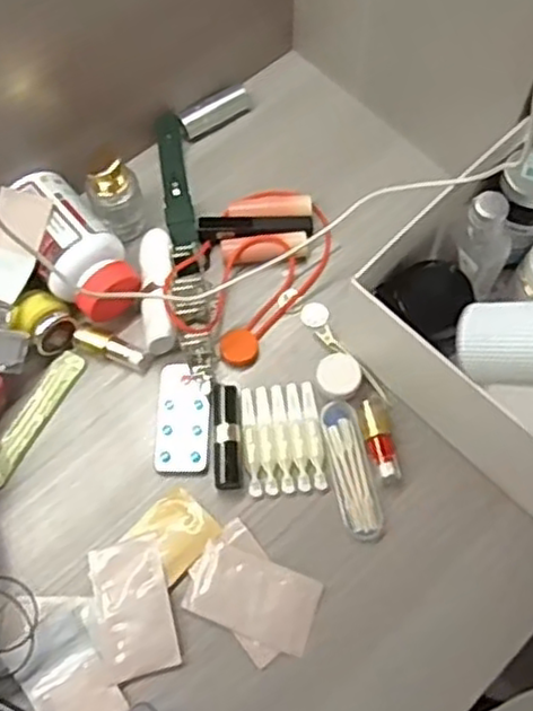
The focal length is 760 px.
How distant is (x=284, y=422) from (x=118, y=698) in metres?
0.213

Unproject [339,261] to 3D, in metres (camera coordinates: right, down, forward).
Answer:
(0.062, -0.081, 0.644)

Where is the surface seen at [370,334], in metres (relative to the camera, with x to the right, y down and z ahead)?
(0.084, -0.017, 0.611)

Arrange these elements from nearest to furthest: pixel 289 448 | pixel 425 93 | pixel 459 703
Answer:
1. pixel 459 703
2. pixel 289 448
3. pixel 425 93

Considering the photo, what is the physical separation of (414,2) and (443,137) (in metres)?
0.126

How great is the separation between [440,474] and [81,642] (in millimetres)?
276

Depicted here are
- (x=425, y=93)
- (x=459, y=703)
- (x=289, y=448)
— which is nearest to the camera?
(x=459, y=703)

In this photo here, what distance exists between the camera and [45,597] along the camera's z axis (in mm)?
554

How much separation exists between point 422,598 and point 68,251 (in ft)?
1.178

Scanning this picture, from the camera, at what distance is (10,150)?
62.0cm

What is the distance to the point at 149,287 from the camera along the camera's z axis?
1.946 feet

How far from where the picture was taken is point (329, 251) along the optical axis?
653mm

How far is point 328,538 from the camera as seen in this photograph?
0.559 meters

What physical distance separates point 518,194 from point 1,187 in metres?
0.403

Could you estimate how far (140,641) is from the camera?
0.527 meters

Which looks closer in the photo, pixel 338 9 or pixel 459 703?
pixel 459 703

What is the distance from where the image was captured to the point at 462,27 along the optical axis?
56.6 cm

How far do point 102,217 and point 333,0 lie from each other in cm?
27.5

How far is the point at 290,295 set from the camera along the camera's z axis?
0.631 metres

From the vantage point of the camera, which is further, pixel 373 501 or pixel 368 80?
pixel 368 80

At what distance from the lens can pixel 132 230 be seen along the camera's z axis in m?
0.662

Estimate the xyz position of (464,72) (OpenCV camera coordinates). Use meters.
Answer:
(0.161, -0.229, 0.596)
